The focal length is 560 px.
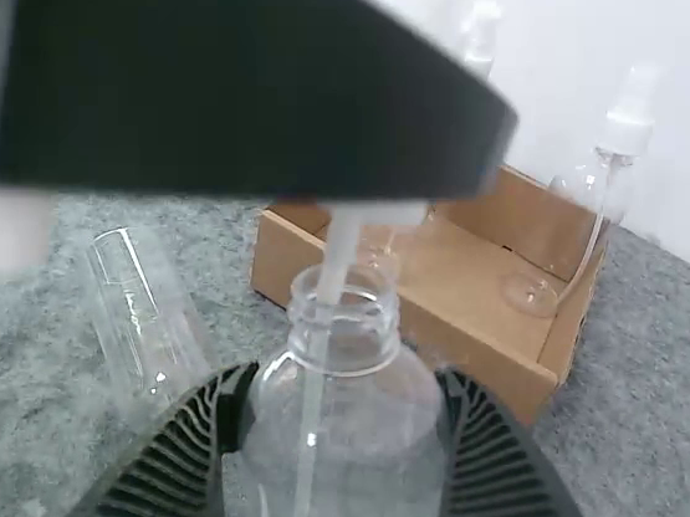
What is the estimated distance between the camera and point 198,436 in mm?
100

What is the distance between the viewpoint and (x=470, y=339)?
0.793 feet

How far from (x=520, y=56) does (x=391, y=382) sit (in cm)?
41.0

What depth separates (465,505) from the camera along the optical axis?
85 millimetres

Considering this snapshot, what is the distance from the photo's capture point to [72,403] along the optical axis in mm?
232

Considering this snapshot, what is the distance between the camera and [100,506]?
0.263 feet

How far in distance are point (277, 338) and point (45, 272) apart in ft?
0.39

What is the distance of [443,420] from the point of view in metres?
0.11

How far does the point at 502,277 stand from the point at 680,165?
17.5 cm

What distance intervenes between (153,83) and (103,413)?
214 mm

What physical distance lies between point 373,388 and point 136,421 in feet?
0.54

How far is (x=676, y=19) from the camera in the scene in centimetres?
37.6

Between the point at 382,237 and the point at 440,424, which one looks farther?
the point at 382,237

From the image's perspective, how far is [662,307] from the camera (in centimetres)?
37.4

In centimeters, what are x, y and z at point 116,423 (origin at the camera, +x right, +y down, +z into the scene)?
(-9.3, 6.7, 22.9)

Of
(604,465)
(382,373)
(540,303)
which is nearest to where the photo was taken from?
(382,373)

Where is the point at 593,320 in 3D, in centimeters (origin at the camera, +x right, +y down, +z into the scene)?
(15.6, 3.9, 35.0)

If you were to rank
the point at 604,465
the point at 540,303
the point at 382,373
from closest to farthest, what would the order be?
the point at 382,373
the point at 604,465
the point at 540,303

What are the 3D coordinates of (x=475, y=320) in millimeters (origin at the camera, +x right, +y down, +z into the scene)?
(75, 35, 322)

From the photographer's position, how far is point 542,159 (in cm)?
46.8

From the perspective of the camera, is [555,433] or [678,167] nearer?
[555,433]

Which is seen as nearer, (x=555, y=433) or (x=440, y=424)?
(x=440, y=424)

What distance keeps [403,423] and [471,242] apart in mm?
286
